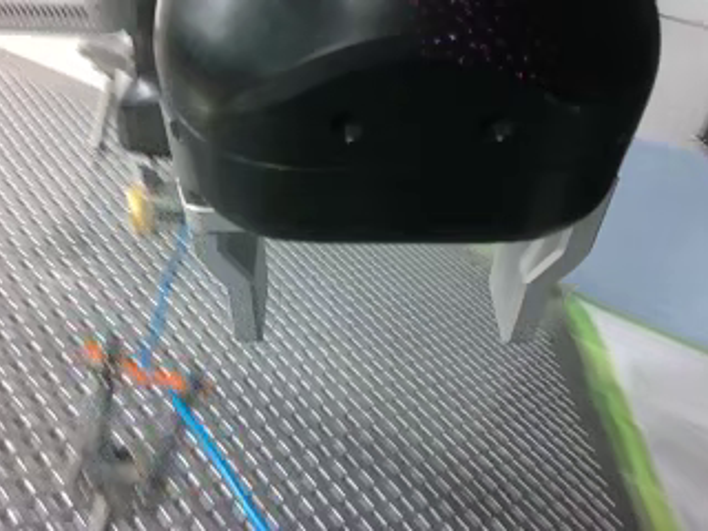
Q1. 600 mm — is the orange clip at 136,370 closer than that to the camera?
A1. Yes

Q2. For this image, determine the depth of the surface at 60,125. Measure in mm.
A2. 700

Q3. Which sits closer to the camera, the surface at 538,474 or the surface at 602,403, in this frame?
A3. surface at 538,474

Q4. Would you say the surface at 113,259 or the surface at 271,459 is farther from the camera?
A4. surface at 113,259

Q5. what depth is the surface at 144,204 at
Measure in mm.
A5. 383

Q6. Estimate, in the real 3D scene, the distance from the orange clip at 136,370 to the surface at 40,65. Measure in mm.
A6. 528

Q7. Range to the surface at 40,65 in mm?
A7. 806

